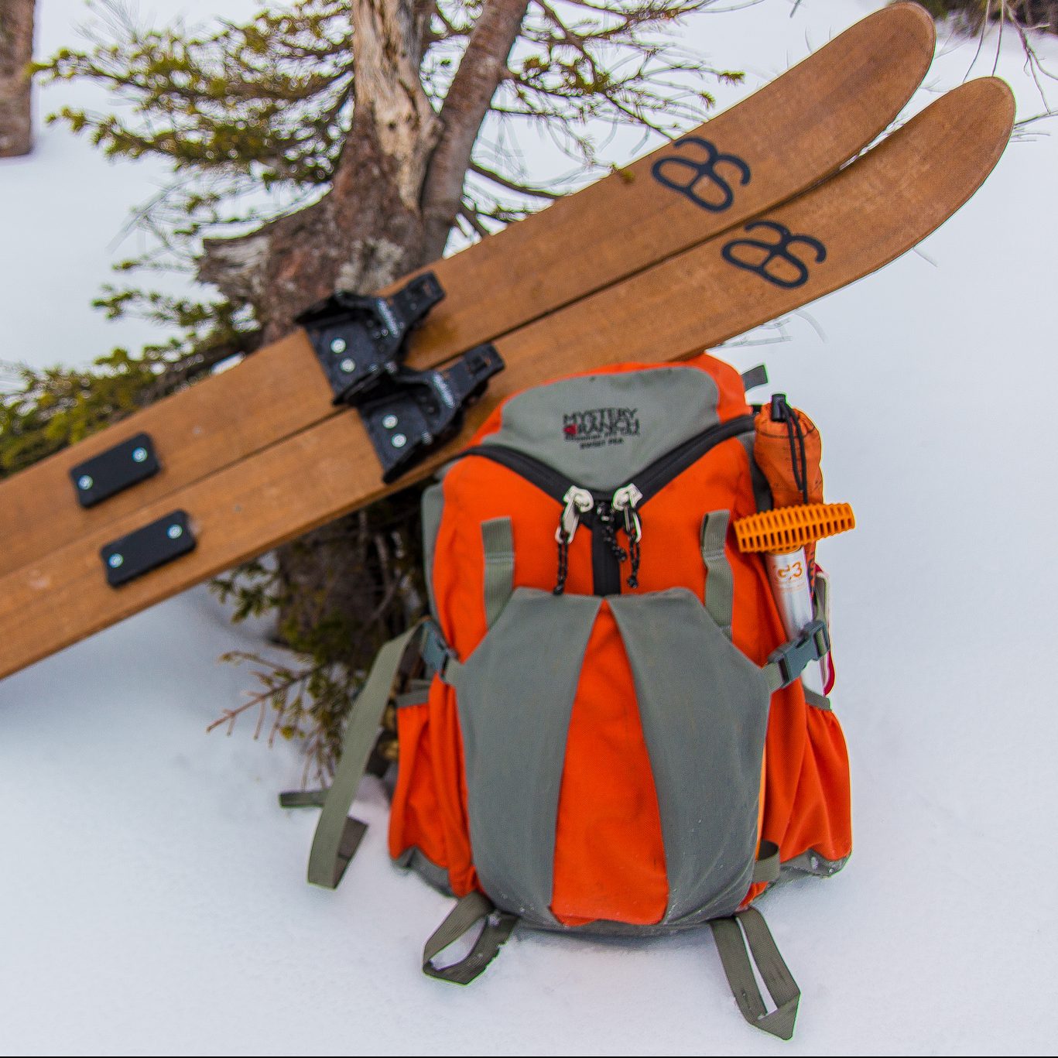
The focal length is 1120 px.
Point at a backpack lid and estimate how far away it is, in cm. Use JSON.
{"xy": [614, 416], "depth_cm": 100.5}
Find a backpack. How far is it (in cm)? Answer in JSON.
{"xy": [606, 683], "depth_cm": 93.6}
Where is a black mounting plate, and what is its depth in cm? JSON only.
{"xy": [147, 548], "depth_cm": 116.3}
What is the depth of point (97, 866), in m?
0.996
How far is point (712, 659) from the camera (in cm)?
93.2
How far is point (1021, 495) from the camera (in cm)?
119.0
